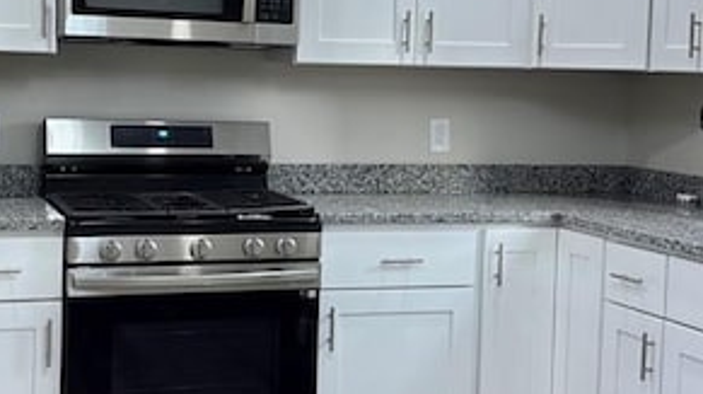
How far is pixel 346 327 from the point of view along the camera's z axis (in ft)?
12.3

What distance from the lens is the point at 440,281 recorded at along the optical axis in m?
3.85

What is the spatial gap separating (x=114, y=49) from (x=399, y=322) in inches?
49.4

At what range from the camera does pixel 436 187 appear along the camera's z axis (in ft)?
14.6

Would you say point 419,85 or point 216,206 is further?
point 419,85

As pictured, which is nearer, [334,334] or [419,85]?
[334,334]

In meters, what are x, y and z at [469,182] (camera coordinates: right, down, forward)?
(0.42, -0.05, 4.50)

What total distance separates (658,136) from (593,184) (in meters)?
0.29

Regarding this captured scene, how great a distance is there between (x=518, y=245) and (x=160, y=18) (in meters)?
1.29

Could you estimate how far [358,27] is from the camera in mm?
3999

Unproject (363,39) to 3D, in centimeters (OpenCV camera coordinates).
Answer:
(4, -50, 401)

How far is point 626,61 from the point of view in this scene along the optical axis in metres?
4.10

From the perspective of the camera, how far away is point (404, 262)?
3811 millimetres

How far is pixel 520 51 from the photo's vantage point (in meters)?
4.20

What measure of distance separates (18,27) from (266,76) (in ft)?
3.07

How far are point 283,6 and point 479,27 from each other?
0.69 metres

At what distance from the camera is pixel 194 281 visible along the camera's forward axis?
11.6ft

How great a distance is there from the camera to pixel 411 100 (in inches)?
174

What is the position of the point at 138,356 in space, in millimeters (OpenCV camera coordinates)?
(-596, 447, 3514)

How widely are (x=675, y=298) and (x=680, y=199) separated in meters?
0.92
